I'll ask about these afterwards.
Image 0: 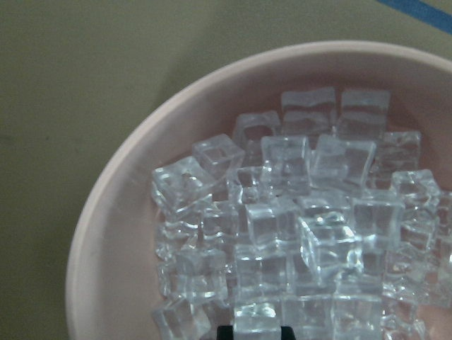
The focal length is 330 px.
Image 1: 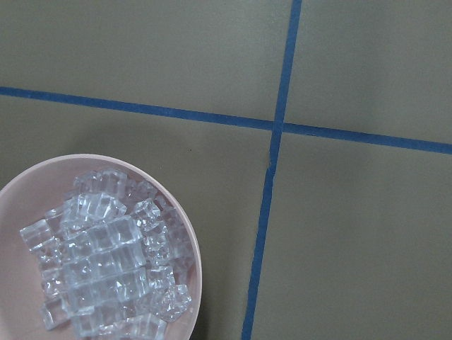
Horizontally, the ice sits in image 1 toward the left.
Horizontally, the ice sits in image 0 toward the right.
